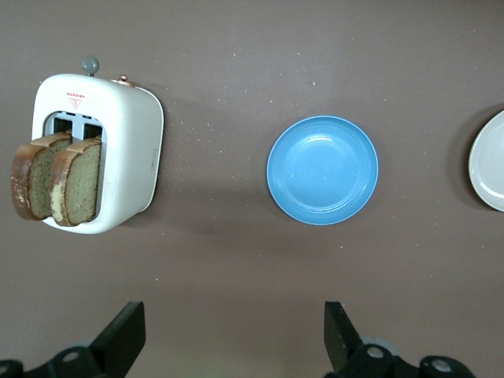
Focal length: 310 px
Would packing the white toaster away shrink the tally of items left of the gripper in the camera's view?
Yes.
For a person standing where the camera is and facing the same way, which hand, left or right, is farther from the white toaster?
Right.
